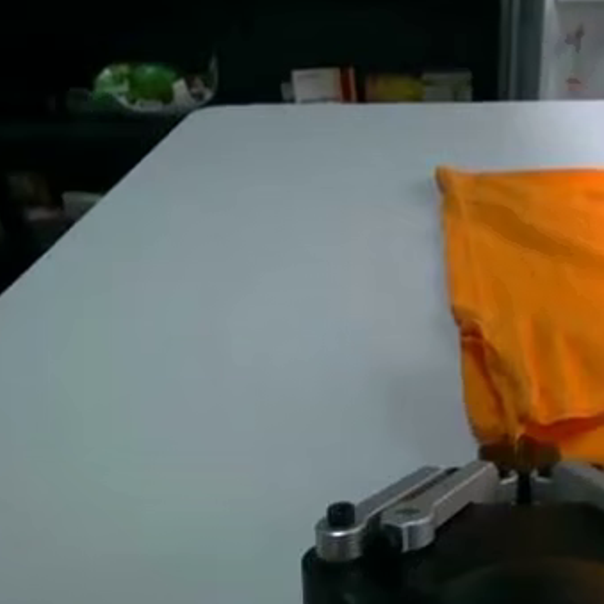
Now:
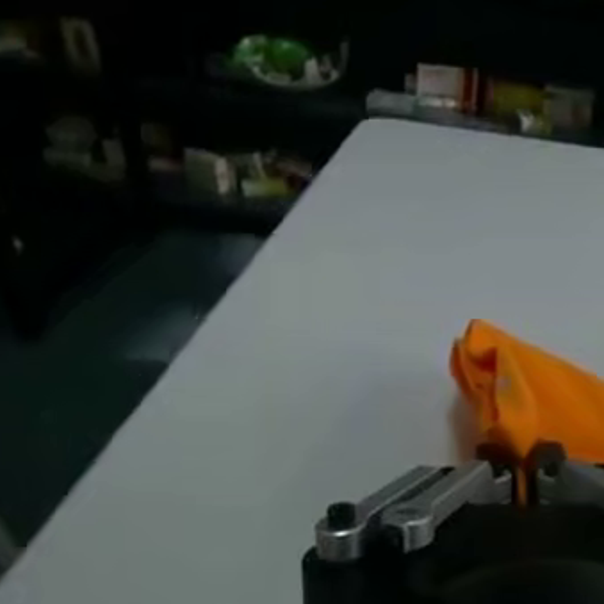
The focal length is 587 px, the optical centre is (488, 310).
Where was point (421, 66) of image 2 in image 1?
[295, 73]
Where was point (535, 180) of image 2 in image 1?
[366, 137]
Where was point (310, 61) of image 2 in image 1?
[178, 82]
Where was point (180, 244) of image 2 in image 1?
hidden
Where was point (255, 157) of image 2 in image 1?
hidden
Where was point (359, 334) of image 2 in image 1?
[170, 285]
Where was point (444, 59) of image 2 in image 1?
[318, 62]
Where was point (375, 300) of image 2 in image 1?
[190, 255]
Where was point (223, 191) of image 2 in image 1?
hidden
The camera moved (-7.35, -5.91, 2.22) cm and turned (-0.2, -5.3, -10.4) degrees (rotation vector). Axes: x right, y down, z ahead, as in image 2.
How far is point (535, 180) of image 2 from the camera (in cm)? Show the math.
Same point in image 1: (366, 137)
Lens distortion: small
Corrected for the turn = (366, 137) rotated by (0.2, 5.3, 10.4) degrees = (454, 123)
Disparity in x = 454 - 535 = -81 px
Pixels from centre = 454 - 488 = -34 px
Depth = (focal length * move right - pixels from centre * move ahead) / disparity = (587 * (-7.35) - (-34) * 2.22) / (-81) = (-4314.45 - (-75.48)) / (-81) = -4238.97 / (-81) = 52.3 cm
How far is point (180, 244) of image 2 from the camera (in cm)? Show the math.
Same point in image 1: hidden, so can't triangulate
Depth by eye: about 178.2 cm
